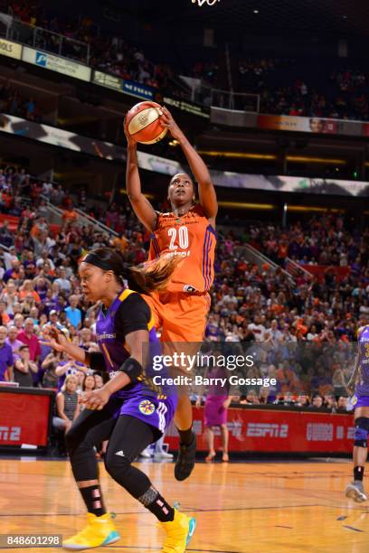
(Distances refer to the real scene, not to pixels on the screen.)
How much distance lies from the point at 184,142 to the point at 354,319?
70.1 feet

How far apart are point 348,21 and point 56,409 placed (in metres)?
33.6

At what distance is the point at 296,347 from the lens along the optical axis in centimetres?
1675

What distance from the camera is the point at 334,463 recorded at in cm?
1684

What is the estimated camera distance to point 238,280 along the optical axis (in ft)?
92.6

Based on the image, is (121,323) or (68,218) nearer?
(121,323)

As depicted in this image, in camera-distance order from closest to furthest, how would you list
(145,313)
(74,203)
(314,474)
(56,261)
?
1. (145,313)
2. (314,474)
3. (56,261)
4. (74,203)

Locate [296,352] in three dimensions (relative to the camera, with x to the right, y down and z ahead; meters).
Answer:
(2.23, 1.53, 15.73)

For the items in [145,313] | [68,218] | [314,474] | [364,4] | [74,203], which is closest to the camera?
[145,313]

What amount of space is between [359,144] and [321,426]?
28.3 meters

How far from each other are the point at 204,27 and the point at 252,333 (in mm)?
27673

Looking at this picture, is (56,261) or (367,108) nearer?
(56,261)

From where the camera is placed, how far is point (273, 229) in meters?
37.0

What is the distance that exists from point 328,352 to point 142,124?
453 inches

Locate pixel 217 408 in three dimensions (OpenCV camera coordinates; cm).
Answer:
(61, 246, 1459)

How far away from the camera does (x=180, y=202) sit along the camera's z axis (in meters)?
6.76

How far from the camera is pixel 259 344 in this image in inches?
613

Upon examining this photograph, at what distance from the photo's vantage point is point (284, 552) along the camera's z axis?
5652mm

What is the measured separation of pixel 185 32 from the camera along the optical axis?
42906 mm

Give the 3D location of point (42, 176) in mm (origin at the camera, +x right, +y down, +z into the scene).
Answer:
(-6271, -4400, 34625)

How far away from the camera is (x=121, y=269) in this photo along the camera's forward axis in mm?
5207

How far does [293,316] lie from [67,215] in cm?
776

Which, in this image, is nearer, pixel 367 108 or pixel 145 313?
pixel 145 313
